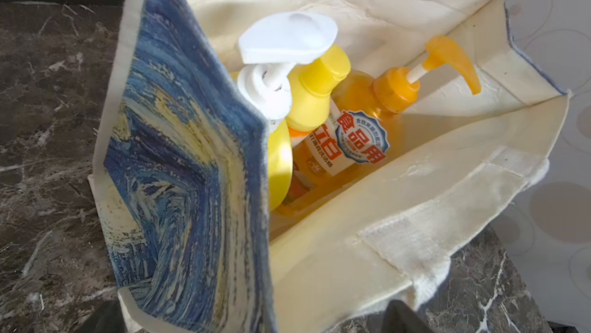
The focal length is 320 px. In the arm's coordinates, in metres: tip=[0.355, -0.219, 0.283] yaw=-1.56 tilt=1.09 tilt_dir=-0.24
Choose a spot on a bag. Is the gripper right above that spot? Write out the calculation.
Bag: at (232, 296)
Spot straight below the gripper: (249, 318)
Gap right in the image: about 0.003 m
Gap up in the image: about 0.008 m
Image right, in the arm's axes = (cos(yaw), sin(yaw)) = (cos(-1.56), sin(-1.56)) = (0.011, -1.000)
Image up, in the arm's axes = (-sin(yaw), cos(yaw)) = (1.000, 0.011)
Move = gap right * image right + gap up * image up = 0.003 * (0.011, -1.000) + 0.008 * (1.000, 0.011) = (0.008, -0.003) m
Goal = tip + move = (0.355, -0.219) + (0.008, -0.003) = (0.363, -0.222) m
Distance to move = sqrt(0.008^2 + (-0.003)^2) = 0.009 m
Lined up (within 0.02 m)? 0.009 < 0.02, so yes
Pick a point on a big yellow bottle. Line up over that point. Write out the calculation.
Big yellow bottle: at (357, 142)
Spot straight below the gripper: (249, 318)
Gap right in the image: about 0.149 m
Gap up in the image: about 0.142 m
Image right, in the arm's axes = (cos(yaw), sin(yaw)) = (cos(-1.56), sin(-1.56)) = (0.011, -1.000)
Image up, in the arm's axes = (-sin(yaw), cos(yaw)) = (1.000, 0.011)
Move = gap right * image right + gap up * image up = 0.149 * (0.011, -1.000) + 0.142 * (1.000, 0.011) = (0.144, -0.147) m
Goal = tip + move = (0.355, -0.219) + (0.144, -0.147) = (0.499, -0.366) m
Distance to move = sqrt(0.144^2 + (-0.147)^2) = 0.206 m
Already lined up (within 0.02 m)? 0.206 >= 0.02, so no
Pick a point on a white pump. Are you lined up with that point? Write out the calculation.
White pump: at (289, 38)
Spot straight below the gripper: (249, 318)
Gap right in the image: about 0.010 m
Gap up in the image: about 0.097 m
Image right, in the arm's axes = (cos(yaw), sin(yaw)) = (cos(-1.56), sin(-1.56)) = (0.011, -1.000)
Image up, in the arm's axes = (-sin(yaw), cos(yaw)) = (1.000, 0.011)
Move = gap right * image right + gap up * image up = 0.010 * (0.011, -1.000) + 0.097 * (1.000, 0.011) = (0.097, -0.009) m
Goal = tip + move = (0.355, -0.219) + (0.097, -0.009) = (0.452, -0.228) m
Distance to move = sqrt(0.097^2 + (-0.009)^2) = 0.097 m
Lined up (within 0.02 m)? 0.097 >= 0.02, so no
